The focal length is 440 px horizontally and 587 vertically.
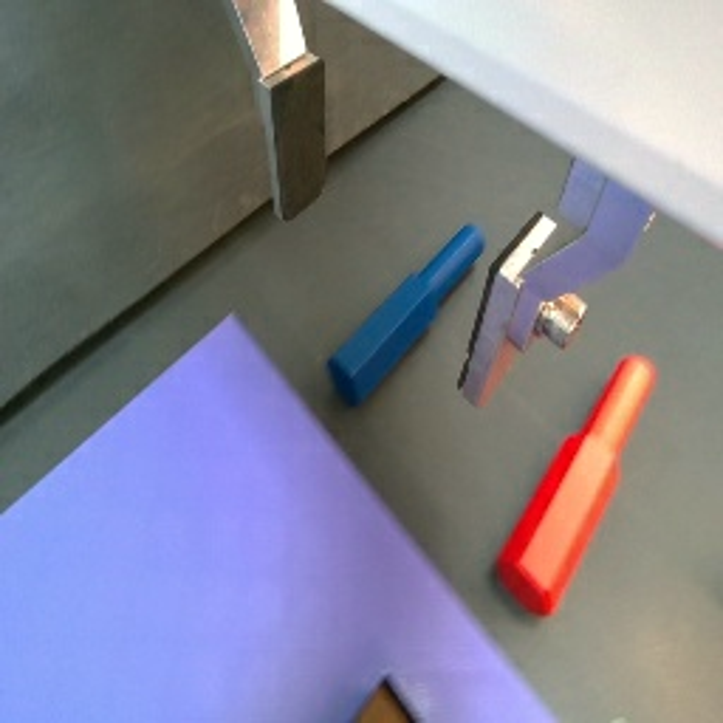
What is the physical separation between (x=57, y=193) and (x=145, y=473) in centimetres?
13.1

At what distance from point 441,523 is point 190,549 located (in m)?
0.102

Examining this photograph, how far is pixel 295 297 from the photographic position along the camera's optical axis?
0.234 meters

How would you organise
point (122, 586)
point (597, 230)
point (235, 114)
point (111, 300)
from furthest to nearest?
point (235, 114) → point (111, 300) → point (122, 586) → point (597, 230)

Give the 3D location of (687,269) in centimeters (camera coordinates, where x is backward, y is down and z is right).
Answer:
(-24.7, -4.0, 18.8)

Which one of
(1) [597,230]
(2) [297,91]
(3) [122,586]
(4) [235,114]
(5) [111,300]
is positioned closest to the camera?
(1) [597,230]

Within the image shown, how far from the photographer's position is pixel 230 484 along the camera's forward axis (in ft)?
0.430

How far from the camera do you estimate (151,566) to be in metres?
0.120

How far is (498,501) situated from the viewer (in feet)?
0.610

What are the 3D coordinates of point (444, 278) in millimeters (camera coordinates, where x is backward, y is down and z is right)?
(-221, -32, 46)

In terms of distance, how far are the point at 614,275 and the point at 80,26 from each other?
285 millimetres

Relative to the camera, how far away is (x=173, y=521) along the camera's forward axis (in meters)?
0.126

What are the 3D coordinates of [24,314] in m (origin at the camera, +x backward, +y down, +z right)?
(-0.197, -0.017, -0.148)

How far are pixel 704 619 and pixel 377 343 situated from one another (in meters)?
0.149

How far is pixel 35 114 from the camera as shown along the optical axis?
0.195 metres

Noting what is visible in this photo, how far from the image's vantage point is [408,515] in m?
0.183

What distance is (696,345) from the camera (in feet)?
0.731

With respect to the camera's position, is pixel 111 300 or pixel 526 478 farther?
pixel 111 300

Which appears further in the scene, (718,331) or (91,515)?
(718,331)

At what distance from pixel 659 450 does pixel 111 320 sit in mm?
262

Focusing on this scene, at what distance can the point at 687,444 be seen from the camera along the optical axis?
0.651ft

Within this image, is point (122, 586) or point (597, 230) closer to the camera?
point (597, 230)

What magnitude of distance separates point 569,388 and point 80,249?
238mm
